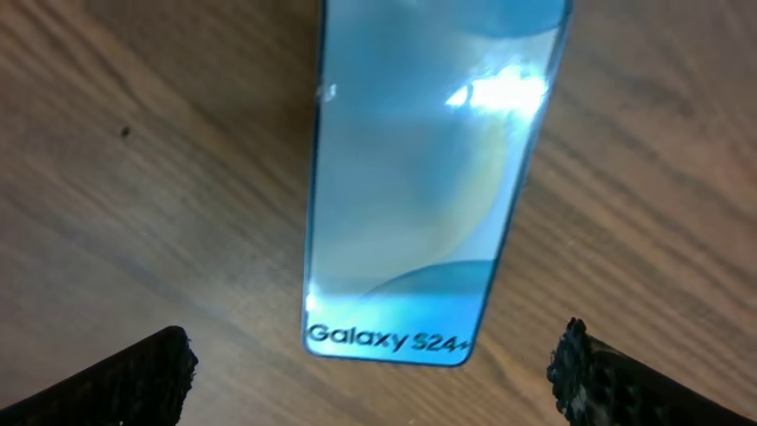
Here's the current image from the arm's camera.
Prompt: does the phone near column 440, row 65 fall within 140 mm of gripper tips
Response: yep

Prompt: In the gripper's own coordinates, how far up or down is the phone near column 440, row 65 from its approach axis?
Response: up by 61 mm

